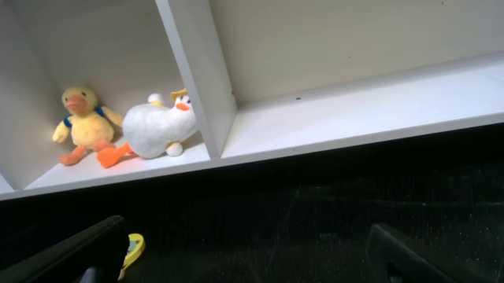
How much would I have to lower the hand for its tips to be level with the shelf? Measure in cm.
About 8 centimeters
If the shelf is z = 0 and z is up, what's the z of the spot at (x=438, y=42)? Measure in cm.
About 4 centimeters
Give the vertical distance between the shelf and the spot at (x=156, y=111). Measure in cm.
About 6 centimeters
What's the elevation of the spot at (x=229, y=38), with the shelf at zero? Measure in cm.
About 12 centimeters
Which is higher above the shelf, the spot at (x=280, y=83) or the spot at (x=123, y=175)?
The spot at (x=280, y=83)
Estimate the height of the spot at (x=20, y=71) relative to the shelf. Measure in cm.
About 15 centimeters
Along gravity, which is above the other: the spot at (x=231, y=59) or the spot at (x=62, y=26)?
The spot at (x=62, y=26)
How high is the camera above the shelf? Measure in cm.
About 15 centimeters
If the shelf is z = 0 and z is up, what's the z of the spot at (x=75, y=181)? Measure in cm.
About 0 centimeters
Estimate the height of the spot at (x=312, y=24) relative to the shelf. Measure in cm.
About 11 centimeters
